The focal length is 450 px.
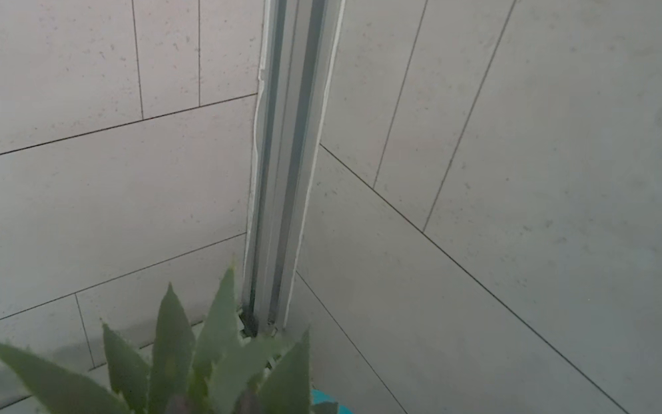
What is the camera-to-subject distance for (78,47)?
0.687 feet

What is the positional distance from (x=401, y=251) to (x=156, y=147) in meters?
0.162

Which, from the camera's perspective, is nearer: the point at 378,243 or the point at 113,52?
the point at 113,52

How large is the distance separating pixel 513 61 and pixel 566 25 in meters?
0.022

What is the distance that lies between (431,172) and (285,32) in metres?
0.111

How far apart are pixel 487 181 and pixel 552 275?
0.043 meters

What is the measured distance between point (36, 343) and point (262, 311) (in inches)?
7.28

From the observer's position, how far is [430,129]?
245mm

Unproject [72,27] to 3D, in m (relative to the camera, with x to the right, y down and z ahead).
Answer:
(-0.133, -0.087, 0.202)

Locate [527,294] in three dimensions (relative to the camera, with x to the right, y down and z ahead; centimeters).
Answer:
(8.2, 3.4, 23.5)

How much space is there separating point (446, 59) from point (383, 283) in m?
0.138

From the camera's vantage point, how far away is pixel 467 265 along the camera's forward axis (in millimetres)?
256

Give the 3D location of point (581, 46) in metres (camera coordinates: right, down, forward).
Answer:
(0.085, -0.055, 0.185)

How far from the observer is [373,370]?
34.1 cm

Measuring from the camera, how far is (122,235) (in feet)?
0.980

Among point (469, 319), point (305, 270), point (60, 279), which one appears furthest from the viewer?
point (305, 270)

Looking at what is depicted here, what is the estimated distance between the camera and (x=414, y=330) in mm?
299

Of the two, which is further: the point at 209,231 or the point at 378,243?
the point at 209,231

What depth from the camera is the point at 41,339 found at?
30.3cm

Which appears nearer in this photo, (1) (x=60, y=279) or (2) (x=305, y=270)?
(1) (x=60, y=279)

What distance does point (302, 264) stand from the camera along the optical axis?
373mm

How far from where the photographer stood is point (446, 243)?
261 mm

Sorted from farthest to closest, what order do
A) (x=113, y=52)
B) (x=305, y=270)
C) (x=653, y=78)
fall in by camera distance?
1. (x=305, y=270)
2. (x=113, y=52)
3. (x=653, y=78)
